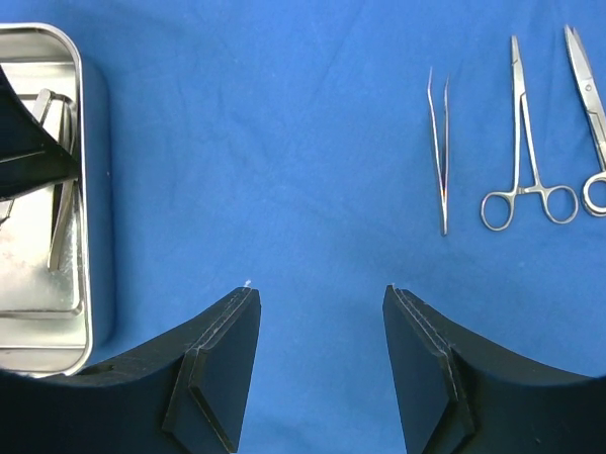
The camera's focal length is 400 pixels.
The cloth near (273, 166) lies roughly 0.170 m from the fingertips.
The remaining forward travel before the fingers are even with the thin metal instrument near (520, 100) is 0.182 m.
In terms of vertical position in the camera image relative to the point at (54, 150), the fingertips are further down.
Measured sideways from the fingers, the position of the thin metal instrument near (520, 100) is 0.148 m right.
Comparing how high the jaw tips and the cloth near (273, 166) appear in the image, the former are lower.
